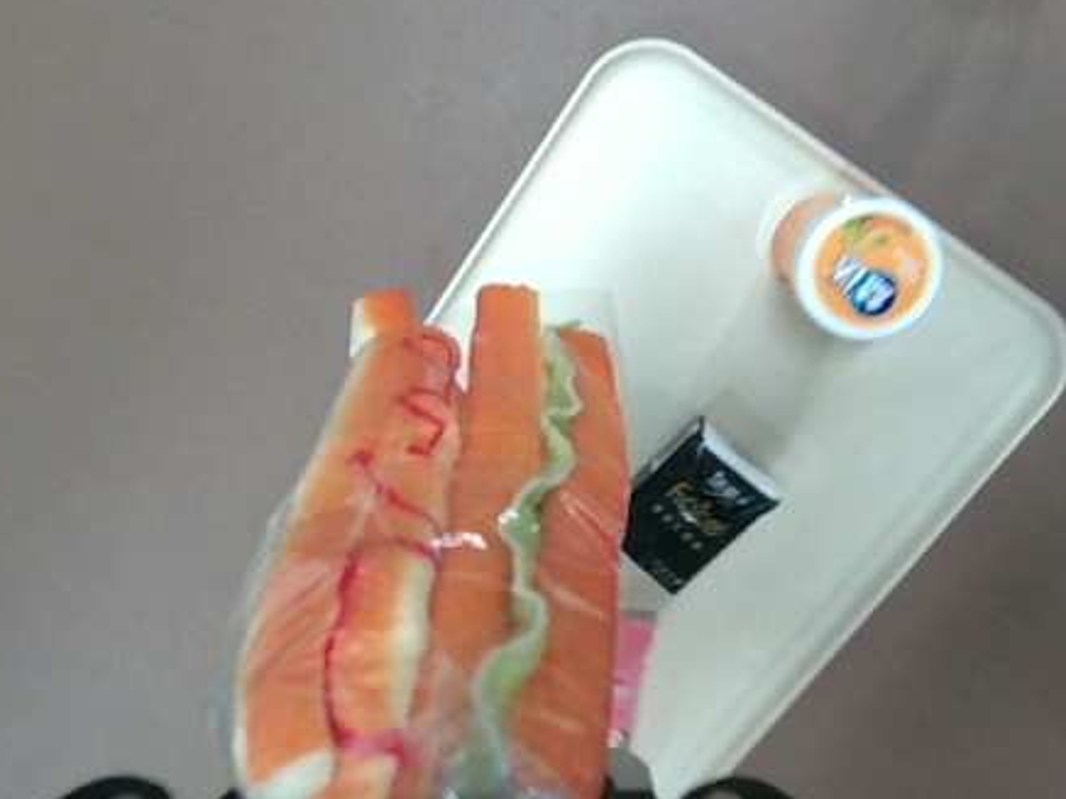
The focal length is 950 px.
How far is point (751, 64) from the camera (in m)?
0.425
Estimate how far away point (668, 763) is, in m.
0.514
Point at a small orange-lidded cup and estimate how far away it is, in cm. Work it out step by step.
Pixel: (859, 260)
Endpoints: (849, 337), (861, 198)
Span in the image = sqrt((861 - 849)^2 + (337 - 198)^2) = 140 px
Real span ≈ 5.3 cm
Depth = focal length * real span / span in the image = 950 * 5.3 / 140 = 36.0 cm
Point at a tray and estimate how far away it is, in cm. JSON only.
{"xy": [663, 174], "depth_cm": 43.9}
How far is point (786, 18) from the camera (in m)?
0.419
